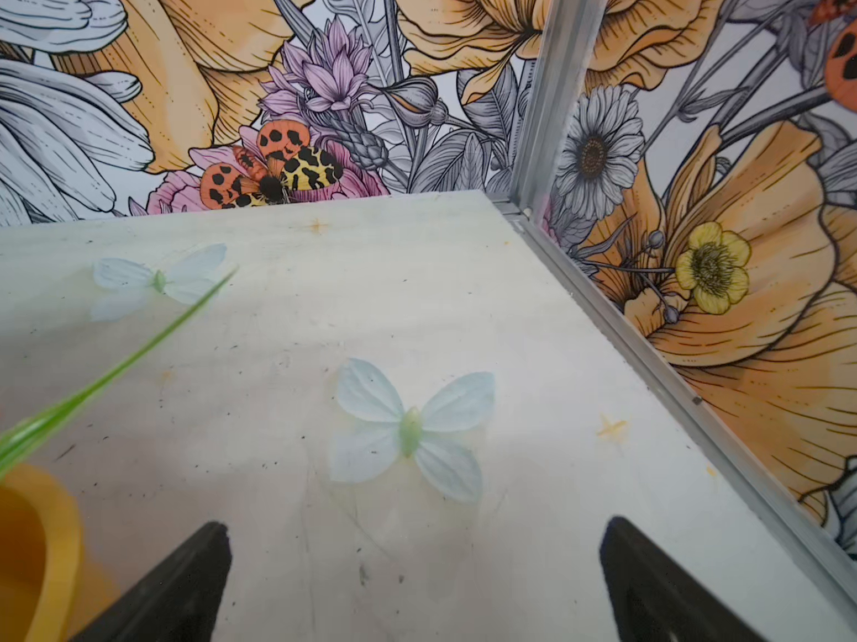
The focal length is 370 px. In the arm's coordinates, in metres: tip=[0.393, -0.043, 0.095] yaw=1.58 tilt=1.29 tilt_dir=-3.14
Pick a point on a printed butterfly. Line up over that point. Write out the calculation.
Printed butterfly: pixel (410, 430)
Spot straight below the gripper: (406, 622)
Error right in the picture ≈ 0.001 m
Error up in the picture ≈ 0.088 m
Picture right, in the arm's axes = (cos(yaw), sin(yaw)) = (cos(1.58), sin(1.58)) = (-0.009, 1.000)
Picture up, in the arm's axes = (-sin(yaw), cos(yaw)) = (-1.000, -0.009)
Move = error right × picture right + error up × picture up = 0.001 × (-0.009, 1.000) + 0.088 × (-1.000, -0.009) = (-0.088, 0.000) m
Target = tip + move = (0.393, -0.043) + (-0.088, 0.000) = (0.305, -0.043) m
Distance to move = √((-0.088)² + 0.000²) = 0.088 m
Already lined up (within 0.02 m)? 0.088 ≥ 0.02, so no
